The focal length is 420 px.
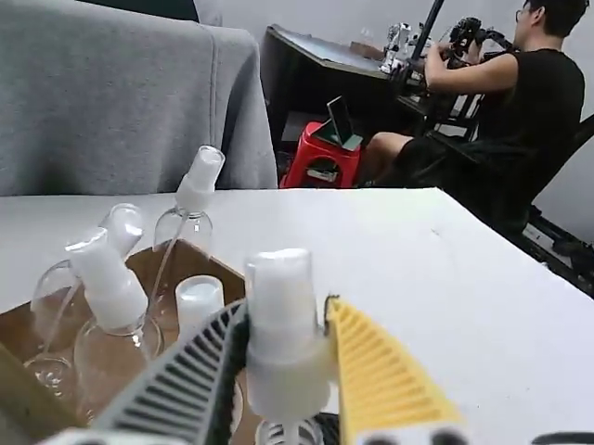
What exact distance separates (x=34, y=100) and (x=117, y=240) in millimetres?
288

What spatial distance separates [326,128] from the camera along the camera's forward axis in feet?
5.315

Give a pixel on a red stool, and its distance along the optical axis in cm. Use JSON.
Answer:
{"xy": [316, 165], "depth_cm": 167.0}

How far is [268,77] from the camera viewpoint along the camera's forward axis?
208.7cm

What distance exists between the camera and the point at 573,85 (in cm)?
132.6

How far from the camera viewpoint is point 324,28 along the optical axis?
228.2 cm

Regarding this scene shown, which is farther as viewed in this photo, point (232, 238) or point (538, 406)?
point (232, 238)

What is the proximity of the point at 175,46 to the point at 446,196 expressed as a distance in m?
0.510

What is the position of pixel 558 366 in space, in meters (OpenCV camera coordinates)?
(0.254, 0.139, 0.410)

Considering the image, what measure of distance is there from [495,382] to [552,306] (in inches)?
7.57

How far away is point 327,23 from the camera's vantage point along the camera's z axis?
2275 mm

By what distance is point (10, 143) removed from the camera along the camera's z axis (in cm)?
39.4

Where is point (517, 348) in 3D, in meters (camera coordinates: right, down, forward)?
(0.219, 0.124, 0.419)

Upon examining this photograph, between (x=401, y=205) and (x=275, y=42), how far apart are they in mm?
1675

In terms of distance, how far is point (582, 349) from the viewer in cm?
44.2

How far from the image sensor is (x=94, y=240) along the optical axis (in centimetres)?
17.3

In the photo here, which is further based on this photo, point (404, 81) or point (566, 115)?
point (404, 81)

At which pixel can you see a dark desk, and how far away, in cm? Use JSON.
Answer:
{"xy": [306, 82], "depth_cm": 194.2}

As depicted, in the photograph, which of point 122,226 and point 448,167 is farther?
point 448,167
